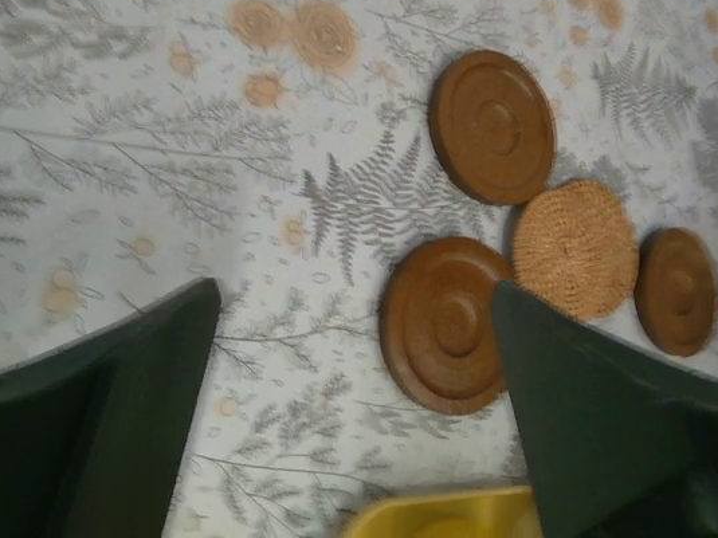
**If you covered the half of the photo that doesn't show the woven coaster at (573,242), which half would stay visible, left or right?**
Right.

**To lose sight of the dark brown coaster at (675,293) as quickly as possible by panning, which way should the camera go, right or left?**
Left.

